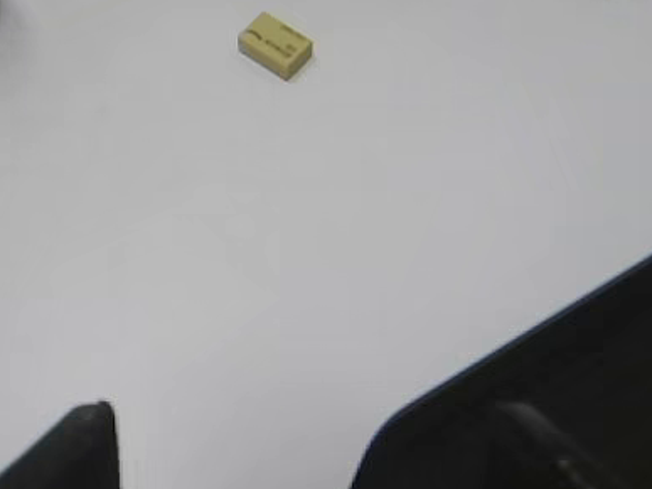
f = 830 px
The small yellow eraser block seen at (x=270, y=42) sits 40.1cm from the camera.
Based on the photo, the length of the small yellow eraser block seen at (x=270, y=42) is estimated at 3.4cm.
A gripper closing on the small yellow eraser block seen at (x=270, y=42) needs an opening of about 2.3cm.
